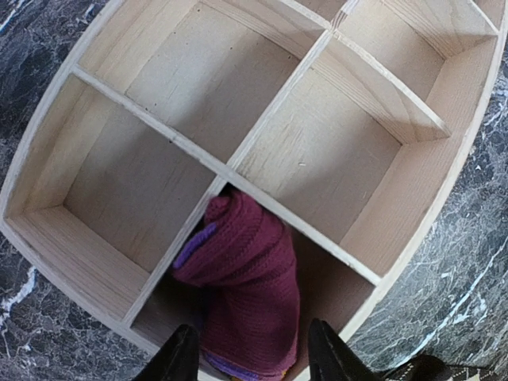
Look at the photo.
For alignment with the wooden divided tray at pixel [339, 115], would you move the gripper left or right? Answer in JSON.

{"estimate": "right"}

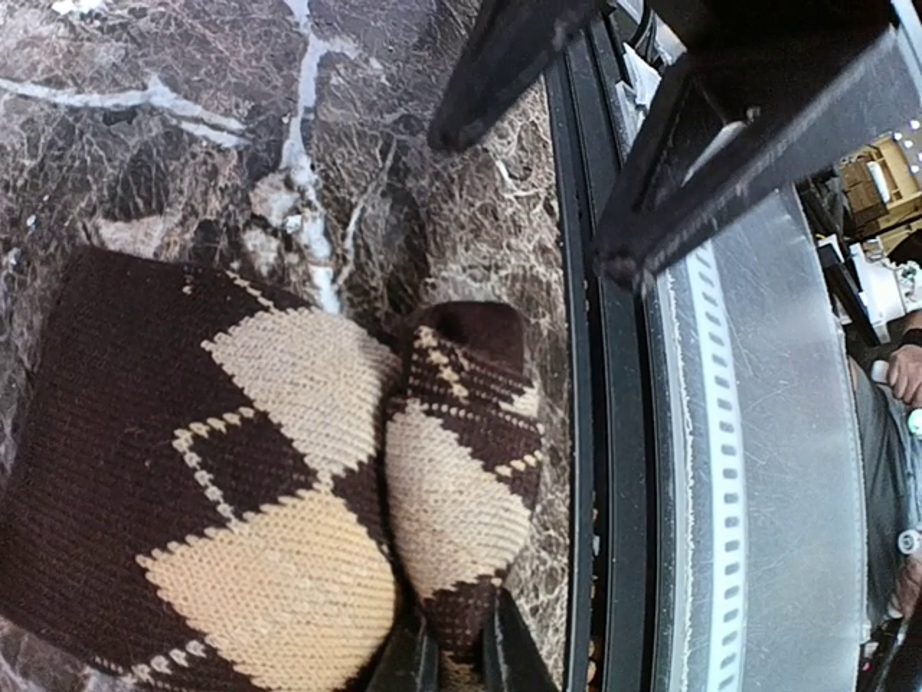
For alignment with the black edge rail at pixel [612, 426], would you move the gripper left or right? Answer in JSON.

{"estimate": "right"}

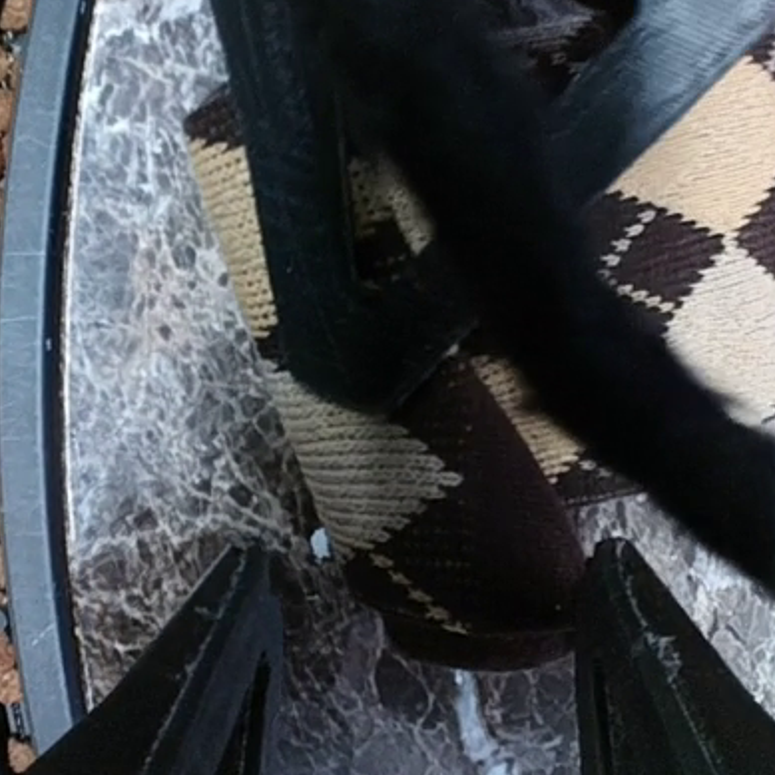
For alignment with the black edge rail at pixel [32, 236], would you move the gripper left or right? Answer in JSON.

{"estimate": "left"}

